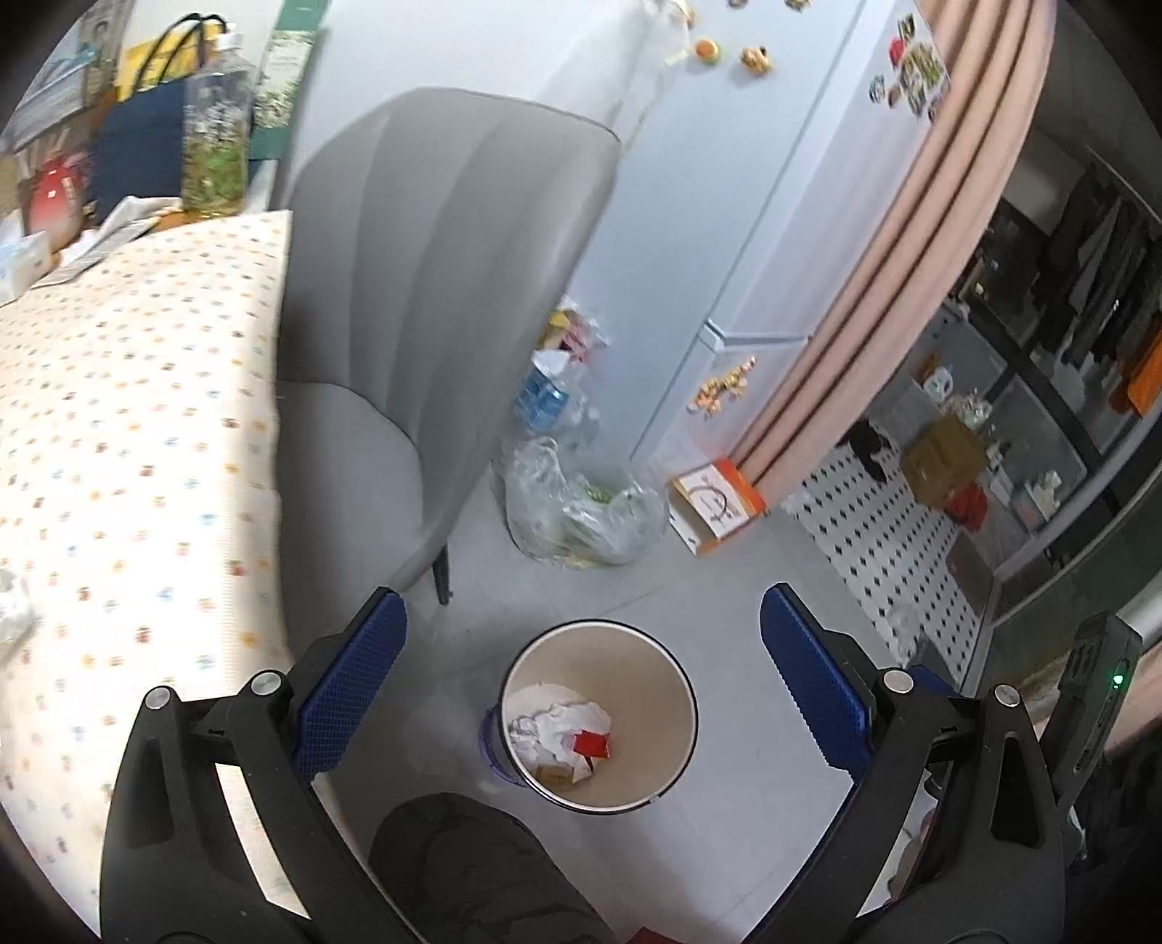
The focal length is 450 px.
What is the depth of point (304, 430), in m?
0.54
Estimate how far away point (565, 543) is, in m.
1.00
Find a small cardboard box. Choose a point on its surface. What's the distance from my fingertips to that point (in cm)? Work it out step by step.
Where the fingertips would meet: pixel (579, 582), depth ~ 13.1 cm
Small cardboard box: pixel (716, 502), depth ~ 120.7 cm
Forward = object depth - fingertip depth = 120.7 - 13.1 = 107.6 cm
Right of the fingertips ~ 37.9 cm
Down from the fingertips ~ 6.9 cm
Distance = sqrt(forward**2 + right**2 + down**2) = sqrt(107.6**2 + 37.9**2 + 6.9**2) = 114.3 cm
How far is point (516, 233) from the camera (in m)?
0.39
